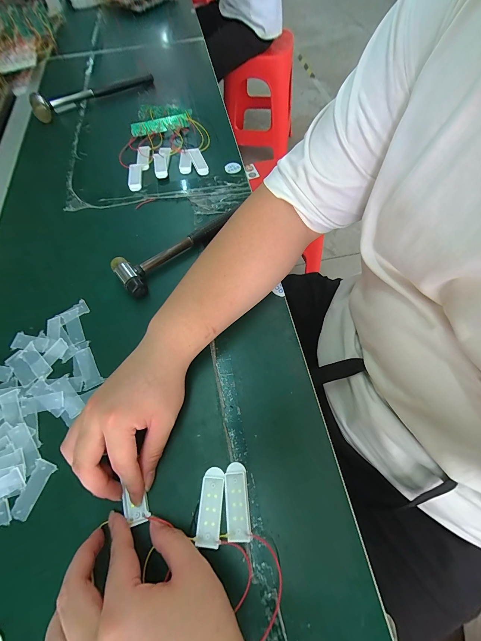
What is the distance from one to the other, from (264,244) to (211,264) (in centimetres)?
6.2

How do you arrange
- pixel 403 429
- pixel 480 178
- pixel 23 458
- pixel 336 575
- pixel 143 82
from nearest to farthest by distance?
pixel 480 178
pixel 336 575
pixel 23 458
pixel 403 429
pixel 143 82

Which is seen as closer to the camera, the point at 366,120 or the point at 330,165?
the point at 366,120

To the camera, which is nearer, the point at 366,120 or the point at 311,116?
the point at 366,120

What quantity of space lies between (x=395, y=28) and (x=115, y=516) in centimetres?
45.7

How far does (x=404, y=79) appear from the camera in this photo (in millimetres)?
212

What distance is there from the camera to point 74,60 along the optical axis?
65.5 centimetres

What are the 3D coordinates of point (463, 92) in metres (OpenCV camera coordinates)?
(0.146, -0.149, 0.176)

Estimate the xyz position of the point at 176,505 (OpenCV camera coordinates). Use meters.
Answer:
(-0.058, 0.168, 0.244)

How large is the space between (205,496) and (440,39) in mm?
391

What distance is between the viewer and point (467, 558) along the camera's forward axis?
315 millimetres

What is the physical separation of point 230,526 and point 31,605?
0.170m

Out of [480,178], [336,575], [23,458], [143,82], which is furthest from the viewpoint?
[143,82]

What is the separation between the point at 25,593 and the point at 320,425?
289mm

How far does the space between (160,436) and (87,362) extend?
13.0 cm

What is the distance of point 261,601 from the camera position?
0.213 meters

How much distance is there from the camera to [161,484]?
9.85 inches

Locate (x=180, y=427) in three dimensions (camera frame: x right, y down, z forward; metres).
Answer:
(-0.061, 0.109, 0.274)

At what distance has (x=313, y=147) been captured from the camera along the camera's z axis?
0.281 metres

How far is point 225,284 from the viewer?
0.281 metres

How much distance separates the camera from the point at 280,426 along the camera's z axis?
0.901ft

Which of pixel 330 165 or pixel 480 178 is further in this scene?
pixel 330 165

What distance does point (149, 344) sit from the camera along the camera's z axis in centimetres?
26.7
